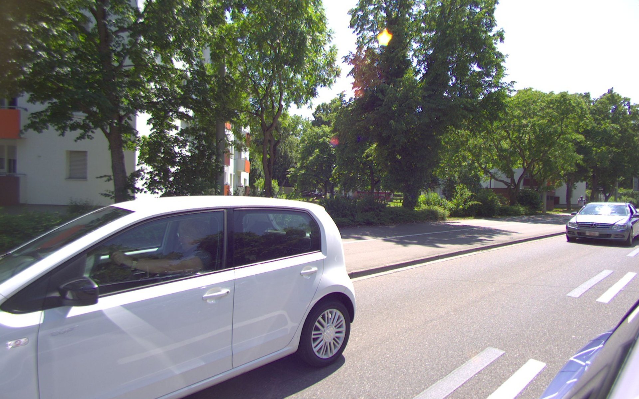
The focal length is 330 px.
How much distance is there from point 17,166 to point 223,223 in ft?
54.4

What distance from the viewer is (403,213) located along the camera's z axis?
611 inches

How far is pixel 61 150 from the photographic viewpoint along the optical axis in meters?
14.1

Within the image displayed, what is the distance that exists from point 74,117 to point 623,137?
149 ft

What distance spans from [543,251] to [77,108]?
12.5 meters

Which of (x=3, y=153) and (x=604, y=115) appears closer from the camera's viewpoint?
(x=3, y=153)

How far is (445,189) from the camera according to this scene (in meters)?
24.7

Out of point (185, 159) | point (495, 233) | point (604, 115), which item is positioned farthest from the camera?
point (604, 115)

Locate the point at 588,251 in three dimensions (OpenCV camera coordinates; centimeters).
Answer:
(771, 153, 933)

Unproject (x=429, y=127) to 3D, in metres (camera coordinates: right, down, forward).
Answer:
(5.50, -3.15, 15.90)

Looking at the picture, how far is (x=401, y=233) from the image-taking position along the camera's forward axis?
11579 millimetres

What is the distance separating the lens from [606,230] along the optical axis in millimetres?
11127

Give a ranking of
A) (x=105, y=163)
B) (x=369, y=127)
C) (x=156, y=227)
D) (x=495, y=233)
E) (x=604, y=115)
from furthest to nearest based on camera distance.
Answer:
(x=604, y=115) > (x=369, y=127) > (x=105, y=163) > (x=495, y=233) > (x=156, y=227)

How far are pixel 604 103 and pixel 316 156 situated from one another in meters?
33.9

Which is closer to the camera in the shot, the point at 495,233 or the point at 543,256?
the point at 543,256

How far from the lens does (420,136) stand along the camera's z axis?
54.3ft

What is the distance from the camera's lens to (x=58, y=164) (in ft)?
46.2

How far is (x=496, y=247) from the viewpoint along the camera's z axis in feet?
32.5

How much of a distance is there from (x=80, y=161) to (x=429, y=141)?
51.8ft

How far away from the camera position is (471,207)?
2058cm

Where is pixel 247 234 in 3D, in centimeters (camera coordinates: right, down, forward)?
(-83, 45, 404)

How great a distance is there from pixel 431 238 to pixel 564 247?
3911 millimetres

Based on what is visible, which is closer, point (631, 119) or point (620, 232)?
point (620, 232)
